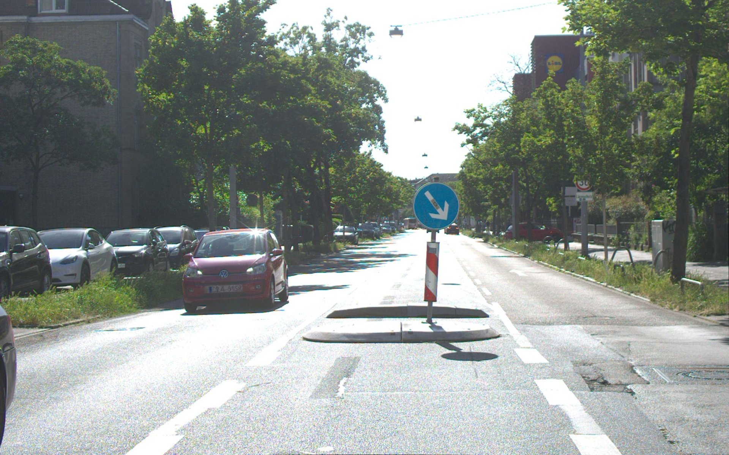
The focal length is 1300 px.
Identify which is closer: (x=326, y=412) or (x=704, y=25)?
(x=326, y=412)

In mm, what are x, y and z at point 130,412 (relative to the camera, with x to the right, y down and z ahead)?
(-1867, 1519, 10479)

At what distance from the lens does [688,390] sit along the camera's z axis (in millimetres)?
11099

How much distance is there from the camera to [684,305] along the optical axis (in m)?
22.8

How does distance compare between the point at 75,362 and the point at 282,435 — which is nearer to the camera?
the point at 282,435

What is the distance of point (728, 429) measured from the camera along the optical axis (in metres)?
9.22

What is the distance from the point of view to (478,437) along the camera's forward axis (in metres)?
8.97

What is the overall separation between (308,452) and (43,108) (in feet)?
184

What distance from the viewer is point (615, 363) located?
13210mm

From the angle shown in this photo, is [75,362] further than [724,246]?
No

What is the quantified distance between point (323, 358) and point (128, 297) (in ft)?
37.8

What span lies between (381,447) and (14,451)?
237cm

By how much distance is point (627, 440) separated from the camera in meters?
8.79

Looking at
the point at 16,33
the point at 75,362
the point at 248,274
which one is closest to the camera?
the point at 75,362

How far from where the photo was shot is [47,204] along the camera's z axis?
73361 mm

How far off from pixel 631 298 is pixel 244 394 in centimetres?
1614

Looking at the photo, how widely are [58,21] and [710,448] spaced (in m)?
68.6

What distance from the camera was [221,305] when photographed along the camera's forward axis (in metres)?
24.0

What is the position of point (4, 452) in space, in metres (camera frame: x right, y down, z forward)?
(-2.30, 1.47, 8.35)

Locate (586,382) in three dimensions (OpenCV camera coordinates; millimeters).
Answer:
(2011, 1420, 11658)

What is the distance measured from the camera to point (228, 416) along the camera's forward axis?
10168mm

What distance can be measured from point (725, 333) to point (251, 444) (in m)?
10.1

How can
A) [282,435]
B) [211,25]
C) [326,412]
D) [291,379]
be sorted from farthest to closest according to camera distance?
[211,25] → [291,379] → [326,412] → [282,435]
